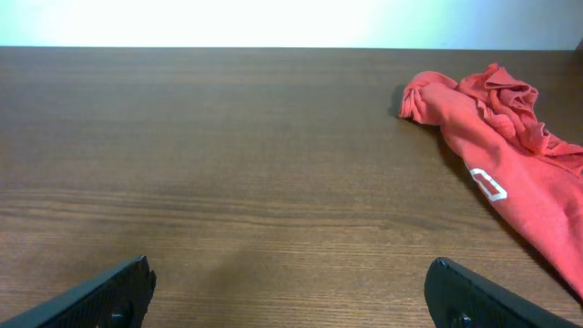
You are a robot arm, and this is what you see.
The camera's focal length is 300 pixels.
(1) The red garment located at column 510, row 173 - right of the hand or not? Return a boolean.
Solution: true
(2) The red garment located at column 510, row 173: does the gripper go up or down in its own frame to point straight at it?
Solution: down
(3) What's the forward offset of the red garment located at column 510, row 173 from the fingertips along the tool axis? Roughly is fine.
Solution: about 18 centimeters
